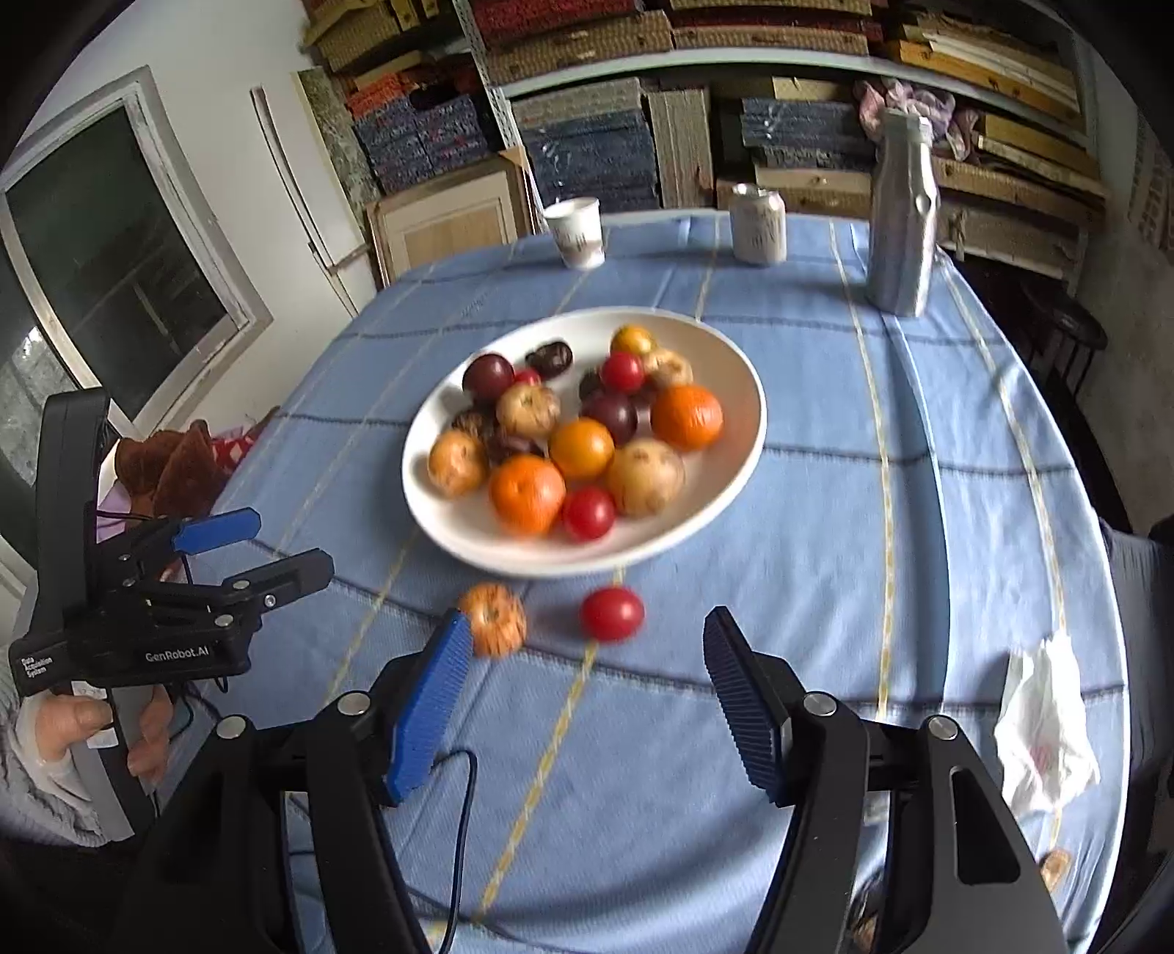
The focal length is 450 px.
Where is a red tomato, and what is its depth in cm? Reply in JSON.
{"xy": [609, 614], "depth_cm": 22.0}
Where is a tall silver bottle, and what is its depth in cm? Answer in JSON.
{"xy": [902, 223], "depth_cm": 28.1}
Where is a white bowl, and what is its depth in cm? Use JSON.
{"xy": [467, 528], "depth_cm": 28.8}
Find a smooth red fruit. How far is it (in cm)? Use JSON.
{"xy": [621, 372], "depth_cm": 29.5}
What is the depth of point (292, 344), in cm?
121.4
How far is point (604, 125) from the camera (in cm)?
99.1
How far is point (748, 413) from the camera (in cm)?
27.4
